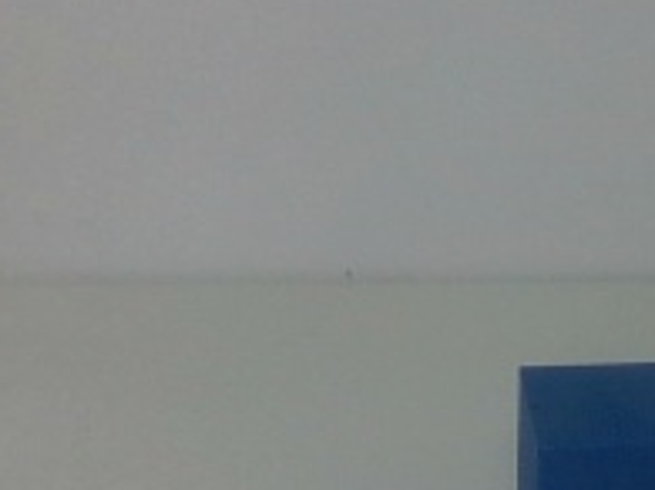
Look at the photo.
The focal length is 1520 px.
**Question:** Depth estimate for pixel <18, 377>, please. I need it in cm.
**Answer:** About 58.7 centimeters

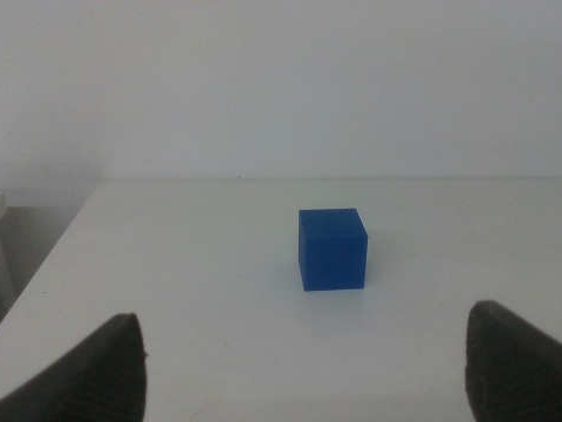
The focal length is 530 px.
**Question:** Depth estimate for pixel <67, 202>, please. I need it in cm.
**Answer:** About 67.3 centimeters

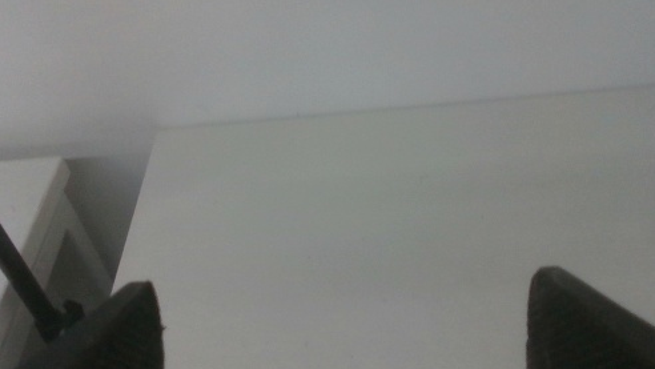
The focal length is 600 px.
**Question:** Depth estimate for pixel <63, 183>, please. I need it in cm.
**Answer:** About 69.0 centimeters

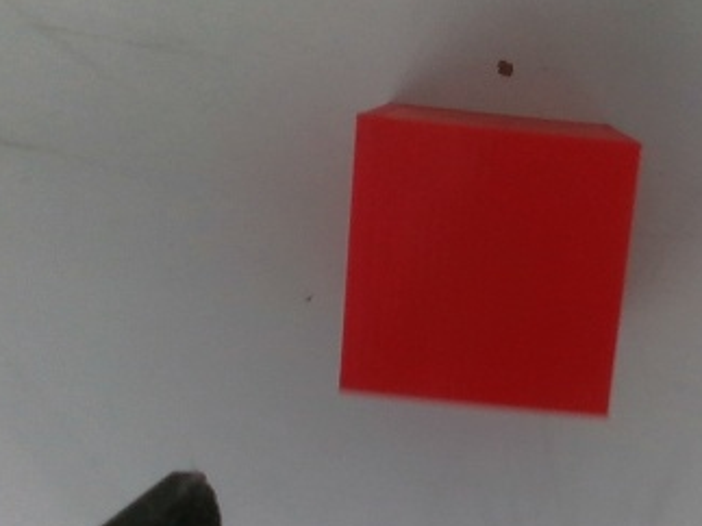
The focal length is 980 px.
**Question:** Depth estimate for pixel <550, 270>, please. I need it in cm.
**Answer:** About 16.2 centimeters

